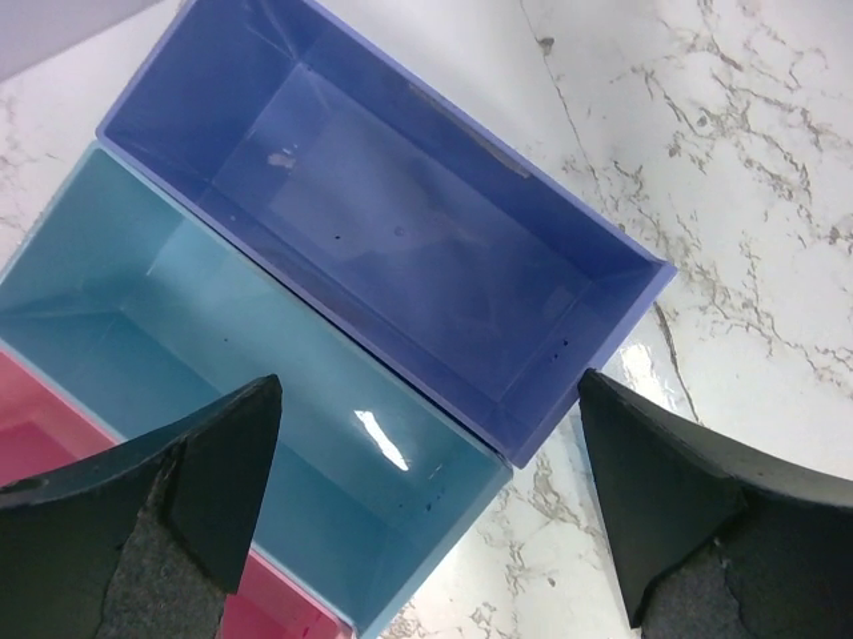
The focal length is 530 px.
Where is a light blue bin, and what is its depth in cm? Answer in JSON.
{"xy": [128, 302], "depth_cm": 23.6}
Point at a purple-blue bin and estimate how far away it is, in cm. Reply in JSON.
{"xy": [433, 245], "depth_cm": 22.6}
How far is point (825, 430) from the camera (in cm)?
22.1
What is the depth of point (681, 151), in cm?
21.8
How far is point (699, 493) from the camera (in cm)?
8.2
